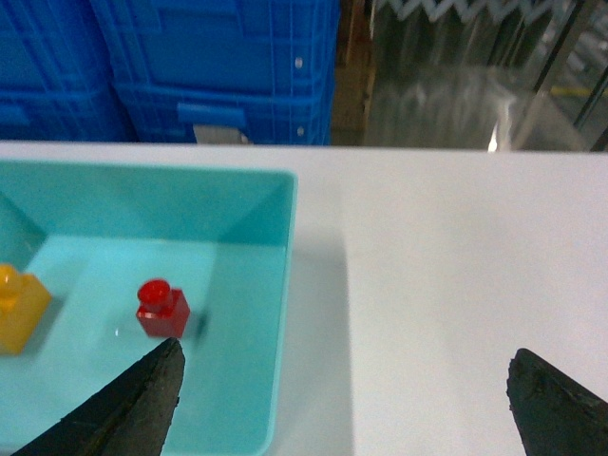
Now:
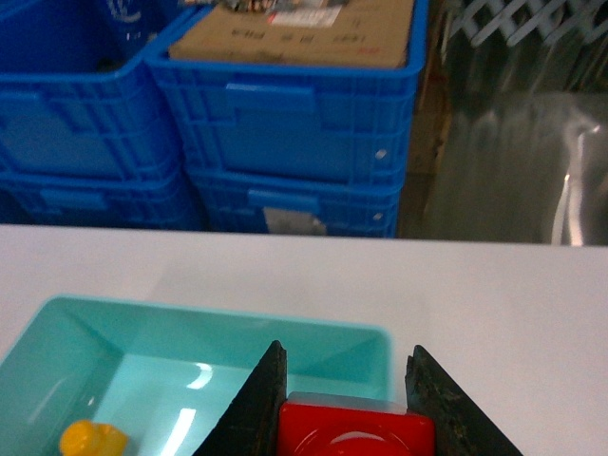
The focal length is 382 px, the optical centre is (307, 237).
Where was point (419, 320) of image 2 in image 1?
[334, 205]
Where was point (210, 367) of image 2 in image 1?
[136, 241]
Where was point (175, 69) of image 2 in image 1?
out of view
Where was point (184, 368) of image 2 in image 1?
[111, 244]
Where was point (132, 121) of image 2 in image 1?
[52, 18]
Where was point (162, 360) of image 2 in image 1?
[88, 239]
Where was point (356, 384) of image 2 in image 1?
[274, 247]
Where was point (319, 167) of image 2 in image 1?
[244, 78]
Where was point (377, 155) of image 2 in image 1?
[296, 63]
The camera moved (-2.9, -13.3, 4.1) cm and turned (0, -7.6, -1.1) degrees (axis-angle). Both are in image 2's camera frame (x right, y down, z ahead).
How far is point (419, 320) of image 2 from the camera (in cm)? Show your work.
Match in image 1: (334, 205)
Lens distortion: small
With the camera's turn undone = (334, 205) rotated by (0, 7.6, 1.1) degrees = (386, 205)
Shift in y = 205 - 320 = -115 px
Pixels from centre = 205 - 237 = -32 px
Depth = (focal length · move down - pixels from centre · move ahead) / shift = (382 · (-13.3) - (-32) · 4.1) / (-115) = (-5080.6 - (-131.2)) / (-115) = -4949.4 / (-115) = 43.0 cm
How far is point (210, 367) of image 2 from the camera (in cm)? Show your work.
Match in image 1: (136, 241)
Lens distortion: small
With the camera's turn undone = (136, 241) rotated by (0, 7.6, 1.1) degrees = (194, 238)
Shift in y = 238 - 367 = -129 px
Pixels from centre = 238 - 237 = 1 px
Depth = (focal length · move down - pixels from centre · move ahead) / shift = (382 · (-13.3) - 1 · 4.1) / (-129) = (-5080.6 - 4.1) / (-129) = -5084.7 / (-129) = 39.4 cm
